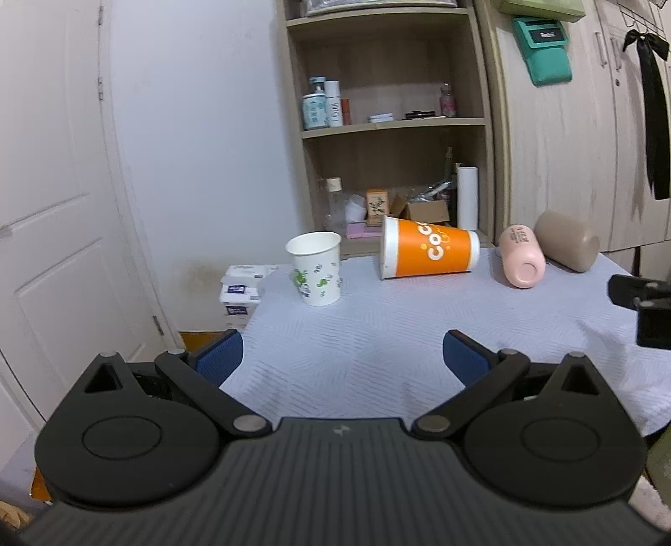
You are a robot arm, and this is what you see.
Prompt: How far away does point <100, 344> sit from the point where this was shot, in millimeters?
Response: 867 mm

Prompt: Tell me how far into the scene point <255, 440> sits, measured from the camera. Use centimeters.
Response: 5.3 cm

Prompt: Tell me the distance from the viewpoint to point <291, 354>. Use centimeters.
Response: 31.6 cm

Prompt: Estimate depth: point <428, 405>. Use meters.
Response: 0.229 m

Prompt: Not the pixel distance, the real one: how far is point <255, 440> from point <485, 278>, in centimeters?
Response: 42.1 cm

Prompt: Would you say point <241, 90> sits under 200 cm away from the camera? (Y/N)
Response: Y

